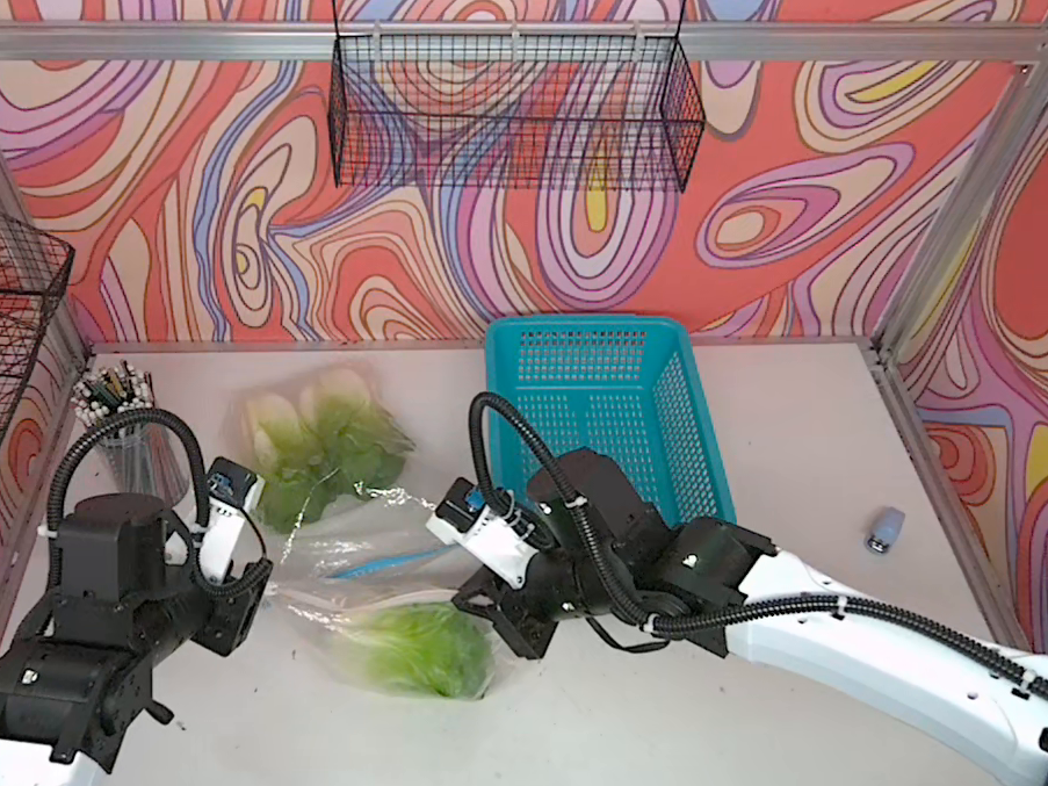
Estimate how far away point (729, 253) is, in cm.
115.8
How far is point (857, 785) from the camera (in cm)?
84.7
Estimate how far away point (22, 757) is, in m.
0.47
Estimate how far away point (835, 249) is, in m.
1.16
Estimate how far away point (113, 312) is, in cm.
121.9
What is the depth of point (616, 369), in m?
1.16
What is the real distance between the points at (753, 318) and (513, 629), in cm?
77.1
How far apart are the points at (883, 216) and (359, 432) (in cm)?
73.8
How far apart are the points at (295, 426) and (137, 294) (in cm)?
35.2
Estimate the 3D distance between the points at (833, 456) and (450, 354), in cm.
53.8
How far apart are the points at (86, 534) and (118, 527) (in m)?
0.02
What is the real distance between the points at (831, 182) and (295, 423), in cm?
73.8
